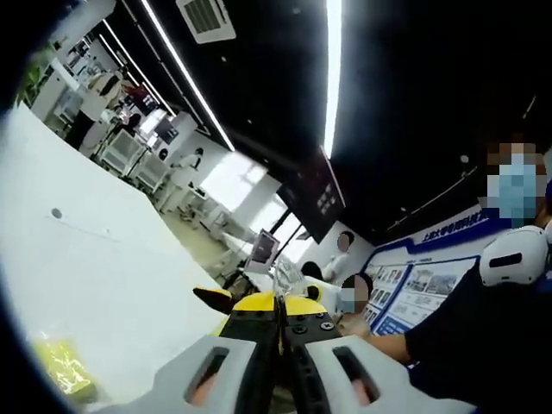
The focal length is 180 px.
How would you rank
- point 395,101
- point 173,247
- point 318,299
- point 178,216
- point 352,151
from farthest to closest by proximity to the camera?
point 178,216 > point 352,151 > point 395,101 > point 173,247 > point 318,299

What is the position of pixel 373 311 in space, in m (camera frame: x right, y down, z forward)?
(1.356, 1.517, 2.079)

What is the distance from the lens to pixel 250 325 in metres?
0.07

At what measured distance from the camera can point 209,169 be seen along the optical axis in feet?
17.79

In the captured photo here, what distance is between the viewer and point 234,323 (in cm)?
7.1

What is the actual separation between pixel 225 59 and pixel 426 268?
155.57 inches

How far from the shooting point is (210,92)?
3540mm

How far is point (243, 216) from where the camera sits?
197.48 inches

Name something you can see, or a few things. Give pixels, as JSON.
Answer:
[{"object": "small yellow packet", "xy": [62, 375]}]

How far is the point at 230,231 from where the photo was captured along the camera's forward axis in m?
4.80

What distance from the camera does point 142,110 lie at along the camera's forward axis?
2156 mm

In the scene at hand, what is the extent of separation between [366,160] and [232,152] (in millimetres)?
4377

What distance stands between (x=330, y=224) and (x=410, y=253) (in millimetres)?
2034

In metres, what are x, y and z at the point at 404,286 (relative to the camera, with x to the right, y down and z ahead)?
(1.611, 1.022, 1.774)

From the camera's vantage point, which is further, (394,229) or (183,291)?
(394,229)

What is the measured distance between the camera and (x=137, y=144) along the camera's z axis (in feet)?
5.77

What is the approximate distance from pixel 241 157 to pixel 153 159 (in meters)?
3.37

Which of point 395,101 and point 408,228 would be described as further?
point 408,228
